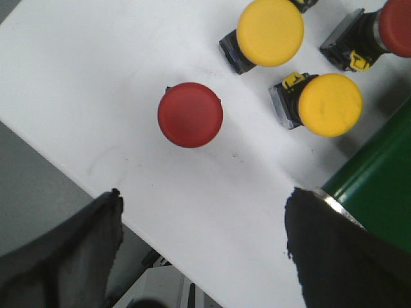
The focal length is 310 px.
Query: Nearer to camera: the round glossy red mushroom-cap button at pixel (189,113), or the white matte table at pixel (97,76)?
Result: the round glossy red mushroom-cap button
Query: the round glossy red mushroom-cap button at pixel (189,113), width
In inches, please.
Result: approx. 1.5 inches
